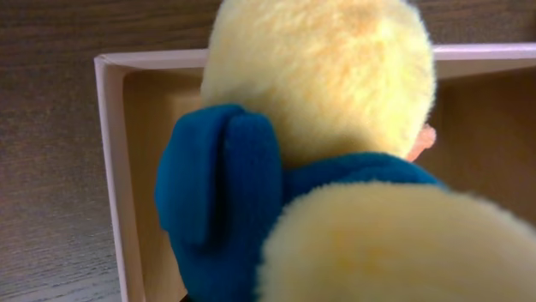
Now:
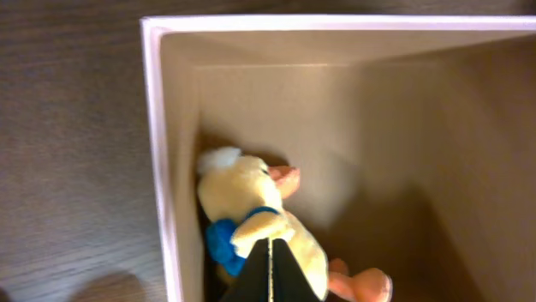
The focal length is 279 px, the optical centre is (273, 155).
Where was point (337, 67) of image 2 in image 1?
hidden
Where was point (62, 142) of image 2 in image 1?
[20, 163]
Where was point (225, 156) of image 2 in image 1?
hidden
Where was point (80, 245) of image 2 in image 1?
[35, 284]
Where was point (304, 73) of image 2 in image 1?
hidden
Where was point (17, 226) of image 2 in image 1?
out of view
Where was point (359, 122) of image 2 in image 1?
hidden
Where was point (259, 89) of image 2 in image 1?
hidden
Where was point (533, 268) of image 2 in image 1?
out of view
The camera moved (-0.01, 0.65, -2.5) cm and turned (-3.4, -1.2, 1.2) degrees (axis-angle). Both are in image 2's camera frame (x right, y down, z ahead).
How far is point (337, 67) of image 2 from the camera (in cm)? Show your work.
Match in image 1: hidden, so can't triangulate
Estimated depth ≈ 20.7 cm
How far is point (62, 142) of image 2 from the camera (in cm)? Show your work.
Match in image 1: (20, 163)
Lens distortion: small
Without the rotation = (20, 163) rotated by (3.4, 1.2, -1.2) degrees = (31, 152)
Parallax in x = 31 − 62 = -31 px
Pixels from centre = 31 − 273 = -242 px
Depth = (focal length × move right − pixels from centre × move ahead) ÷ parallax = (279 × (-0.01) − (-242) × (-2.5)) ÷ (-31) = (-2.79 − 605) ÷ (-31) = -607.79 ÷ (-31) = 19.6 cm
